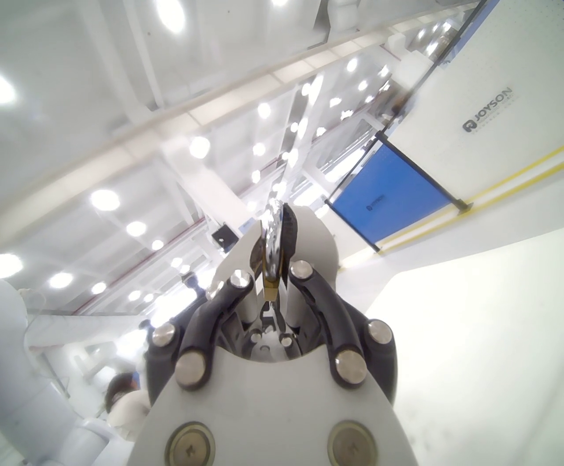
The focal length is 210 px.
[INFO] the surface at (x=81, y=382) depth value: 3.69 metres
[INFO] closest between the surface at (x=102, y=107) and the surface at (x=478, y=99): The surface at (x=478, y=99)
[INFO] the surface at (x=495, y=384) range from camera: 0.22 metres
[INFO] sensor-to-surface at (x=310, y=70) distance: 3.07 metres
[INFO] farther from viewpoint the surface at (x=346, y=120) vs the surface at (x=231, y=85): The surface at (x=346, y=120)
